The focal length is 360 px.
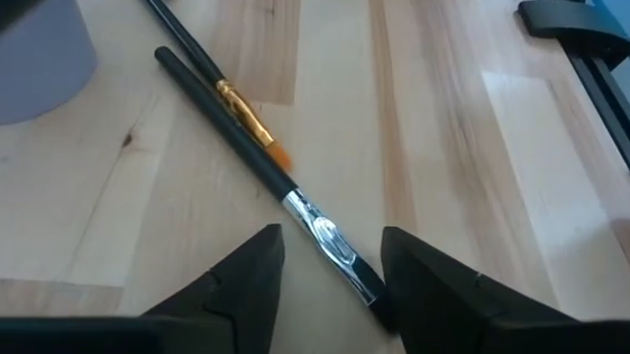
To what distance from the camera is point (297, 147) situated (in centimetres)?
13.3

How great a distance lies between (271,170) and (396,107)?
0.065 metres

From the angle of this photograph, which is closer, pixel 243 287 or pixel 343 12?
pixel 243 287

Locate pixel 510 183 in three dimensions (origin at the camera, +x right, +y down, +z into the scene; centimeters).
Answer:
(7.6, 0.3, 14.3)

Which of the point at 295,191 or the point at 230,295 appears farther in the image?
the point at 295,191

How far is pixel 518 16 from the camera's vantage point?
0.209 meters

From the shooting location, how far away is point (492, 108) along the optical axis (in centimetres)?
16.6

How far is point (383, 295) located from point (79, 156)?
10.7 cm

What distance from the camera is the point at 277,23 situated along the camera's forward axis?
16.3cm

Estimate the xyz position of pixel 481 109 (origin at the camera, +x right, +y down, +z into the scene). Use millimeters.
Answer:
(74, -30, 164)

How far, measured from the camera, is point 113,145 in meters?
0.121

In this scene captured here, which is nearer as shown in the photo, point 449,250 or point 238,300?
point 238,300

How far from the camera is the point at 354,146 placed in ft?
0.450

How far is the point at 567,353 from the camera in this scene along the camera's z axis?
0.045m

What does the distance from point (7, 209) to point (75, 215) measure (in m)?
0.021

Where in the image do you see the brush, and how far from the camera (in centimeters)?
(281, 182), 11.7 centimeters

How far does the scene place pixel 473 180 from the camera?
0.140 metres

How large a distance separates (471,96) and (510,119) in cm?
2.0
